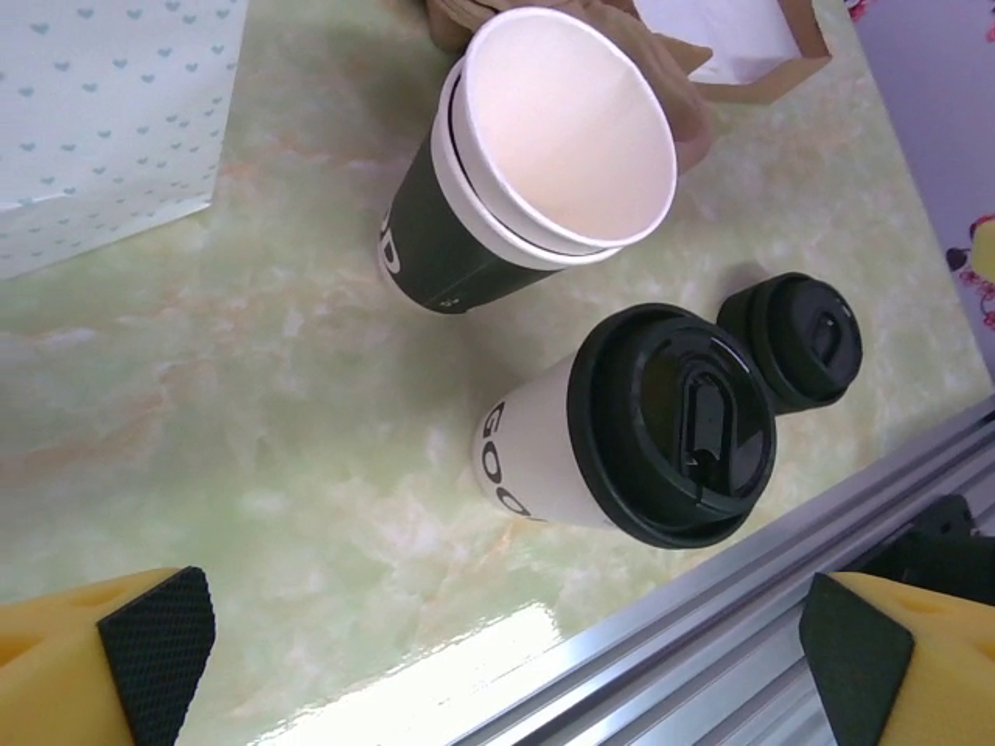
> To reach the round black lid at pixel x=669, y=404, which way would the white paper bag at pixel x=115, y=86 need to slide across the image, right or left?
right
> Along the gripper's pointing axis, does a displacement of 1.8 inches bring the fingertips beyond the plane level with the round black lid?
no
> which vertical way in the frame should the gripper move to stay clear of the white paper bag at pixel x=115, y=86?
down
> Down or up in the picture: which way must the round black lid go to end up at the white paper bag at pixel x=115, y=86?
up
